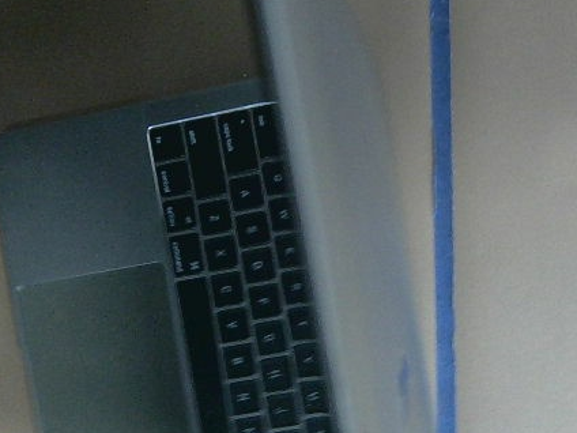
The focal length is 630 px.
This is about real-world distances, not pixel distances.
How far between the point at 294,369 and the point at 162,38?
0.189 metres

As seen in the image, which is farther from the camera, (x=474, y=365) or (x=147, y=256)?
(x=147, y=256)

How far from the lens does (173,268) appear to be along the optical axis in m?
0.341

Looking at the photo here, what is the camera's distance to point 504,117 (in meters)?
0.316

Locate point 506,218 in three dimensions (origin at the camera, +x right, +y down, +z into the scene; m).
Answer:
(0.110, 0.001, 0.314)

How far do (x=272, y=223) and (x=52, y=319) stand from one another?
134 mm

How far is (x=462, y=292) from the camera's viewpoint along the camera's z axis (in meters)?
0.317

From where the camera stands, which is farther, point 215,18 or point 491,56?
point 215,18

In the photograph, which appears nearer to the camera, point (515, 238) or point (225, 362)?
point (515, 238)

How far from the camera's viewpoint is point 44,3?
1.196ft

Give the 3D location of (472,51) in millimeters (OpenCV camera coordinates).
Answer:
(93, -84, 320)

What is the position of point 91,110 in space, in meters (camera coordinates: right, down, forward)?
(-0.106, -0.057, 0.357)

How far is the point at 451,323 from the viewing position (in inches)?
12.42

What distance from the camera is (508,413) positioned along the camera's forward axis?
310 mm

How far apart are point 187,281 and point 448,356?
0.142m

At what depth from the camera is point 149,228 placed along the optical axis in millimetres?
345

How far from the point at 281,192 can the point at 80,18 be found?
0.481 ft

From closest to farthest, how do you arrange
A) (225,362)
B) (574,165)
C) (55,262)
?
(574,165) → (225,362) → (55,262)

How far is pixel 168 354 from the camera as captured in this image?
341 mm

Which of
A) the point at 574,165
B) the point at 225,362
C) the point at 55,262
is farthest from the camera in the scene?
the point at 55,262

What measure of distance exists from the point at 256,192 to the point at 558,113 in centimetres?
15.8

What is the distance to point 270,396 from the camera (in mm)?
328

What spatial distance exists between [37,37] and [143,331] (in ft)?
0.562
